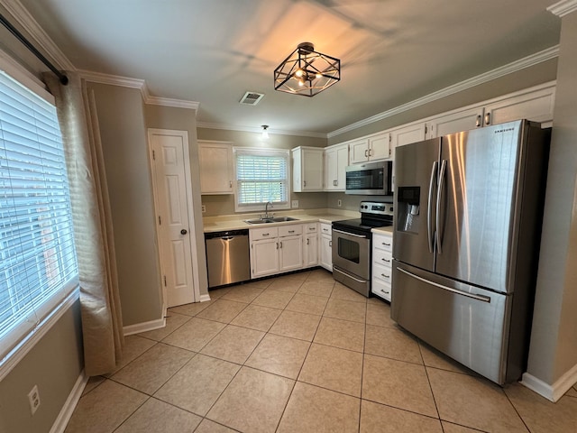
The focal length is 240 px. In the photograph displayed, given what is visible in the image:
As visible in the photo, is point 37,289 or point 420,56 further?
point 420,56

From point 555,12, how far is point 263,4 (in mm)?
1763

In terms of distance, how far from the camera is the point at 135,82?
2176 mm

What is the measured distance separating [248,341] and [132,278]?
4.22 feet

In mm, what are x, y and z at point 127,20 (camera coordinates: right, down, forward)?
(-982, -1197, 1449)

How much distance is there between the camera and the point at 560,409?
4.84ft

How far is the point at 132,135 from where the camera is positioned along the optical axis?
86.0 inches

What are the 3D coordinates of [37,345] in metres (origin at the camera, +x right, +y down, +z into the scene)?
(-1.36, 0.70, 1.29)

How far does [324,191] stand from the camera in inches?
175

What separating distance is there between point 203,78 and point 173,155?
0.94m

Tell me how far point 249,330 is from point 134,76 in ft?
8.53

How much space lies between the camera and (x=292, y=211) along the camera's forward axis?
173 inches

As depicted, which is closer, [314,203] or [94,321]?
[94,321]

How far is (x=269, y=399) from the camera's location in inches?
62.8

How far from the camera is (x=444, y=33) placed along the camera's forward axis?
1660 millimetres

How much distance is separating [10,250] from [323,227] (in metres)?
3.34

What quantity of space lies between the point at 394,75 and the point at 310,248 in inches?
102

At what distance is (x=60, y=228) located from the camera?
162 centimetres

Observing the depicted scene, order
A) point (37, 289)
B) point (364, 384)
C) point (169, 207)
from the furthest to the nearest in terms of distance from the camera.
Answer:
point (169, 207) > point (364, 384) > point (37, 289)

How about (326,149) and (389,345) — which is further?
(326,149)

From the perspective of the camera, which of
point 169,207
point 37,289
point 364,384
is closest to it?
point 37,289

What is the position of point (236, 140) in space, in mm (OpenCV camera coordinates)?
(-842, -1238, 3857)

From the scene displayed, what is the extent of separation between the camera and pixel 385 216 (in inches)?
128
